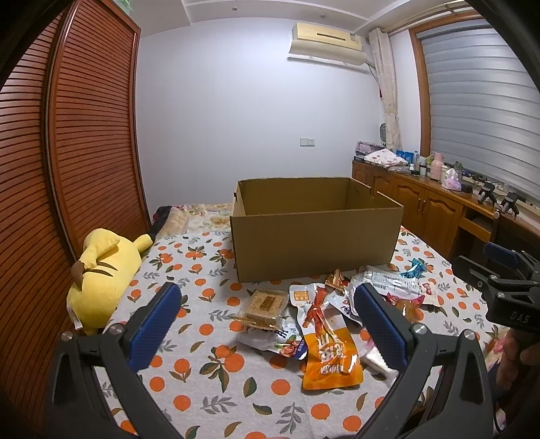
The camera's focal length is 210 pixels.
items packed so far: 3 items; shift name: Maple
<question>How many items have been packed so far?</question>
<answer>3 items</answer>
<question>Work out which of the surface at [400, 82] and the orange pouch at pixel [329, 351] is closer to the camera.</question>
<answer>the orange pouch at pixel [329, 351]</answer>
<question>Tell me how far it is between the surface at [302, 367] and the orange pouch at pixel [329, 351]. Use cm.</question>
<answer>3.6 centimeters</answer>
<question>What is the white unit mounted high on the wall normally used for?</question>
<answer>cooling the room</answer>
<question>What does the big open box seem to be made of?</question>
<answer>It seems to be made of brown cardboard.</answer>
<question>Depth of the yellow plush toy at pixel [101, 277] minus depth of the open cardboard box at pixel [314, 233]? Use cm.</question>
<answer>8.8 centimeters</answer>
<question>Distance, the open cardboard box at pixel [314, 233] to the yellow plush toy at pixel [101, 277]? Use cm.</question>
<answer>53.1 centimeters</answer>
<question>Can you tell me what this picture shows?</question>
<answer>A gripper reaches over a bed with a patterned cover, where an open box and several packaged items sit in a bedroom.</answer>
